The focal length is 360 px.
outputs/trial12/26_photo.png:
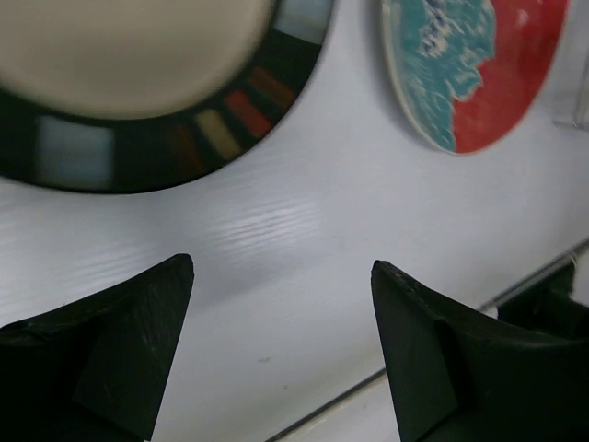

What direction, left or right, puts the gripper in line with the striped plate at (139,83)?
Left
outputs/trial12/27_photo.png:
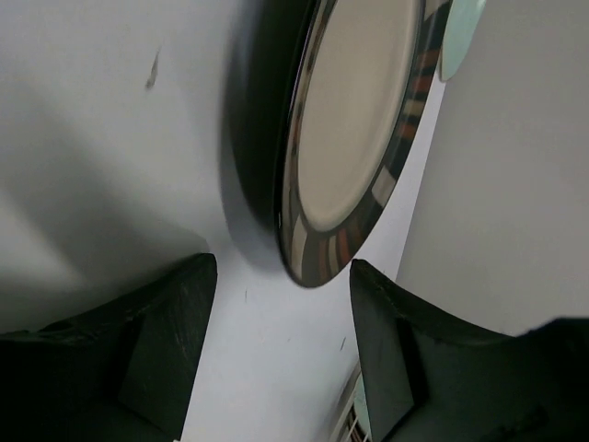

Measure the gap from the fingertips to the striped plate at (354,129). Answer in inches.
4.5 inches
